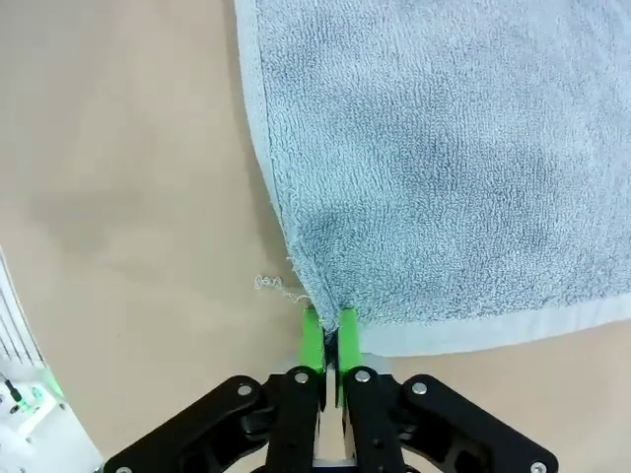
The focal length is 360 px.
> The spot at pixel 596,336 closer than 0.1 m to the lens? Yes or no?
No.
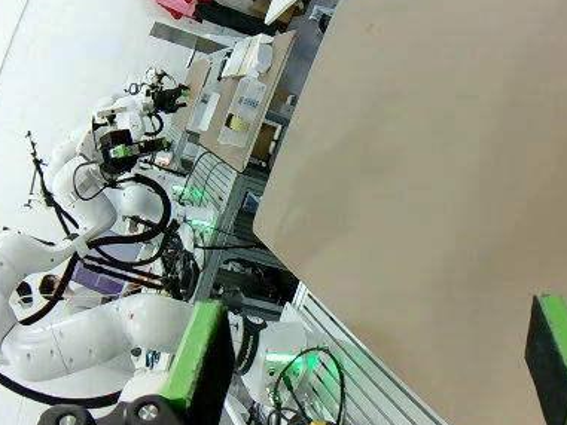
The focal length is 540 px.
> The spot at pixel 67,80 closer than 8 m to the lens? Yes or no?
Yes.
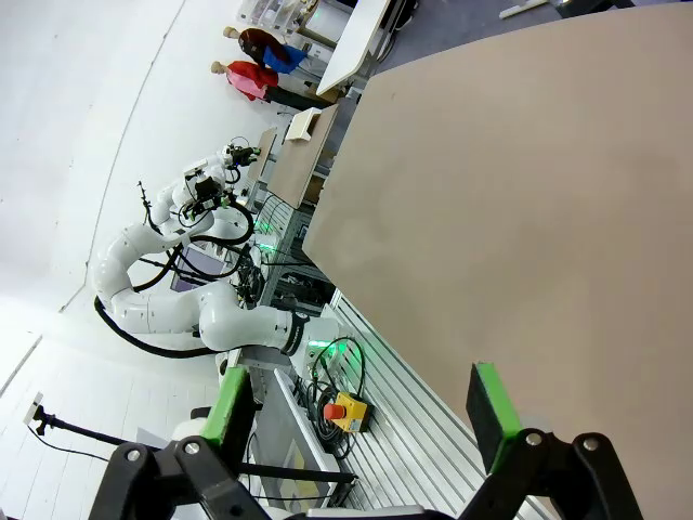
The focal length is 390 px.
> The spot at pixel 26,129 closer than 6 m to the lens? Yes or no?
Yes.
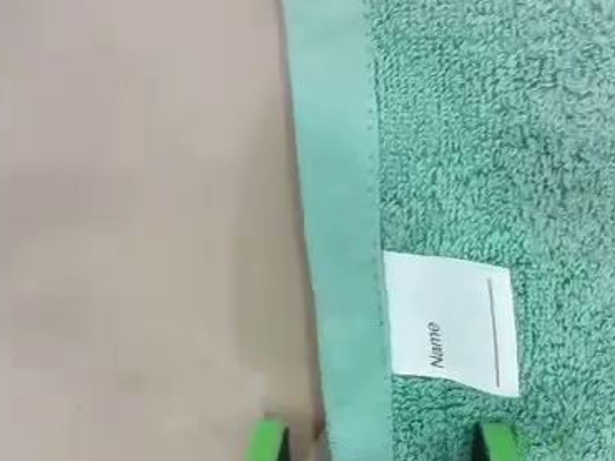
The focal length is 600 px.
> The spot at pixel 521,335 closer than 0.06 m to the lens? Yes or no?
No.
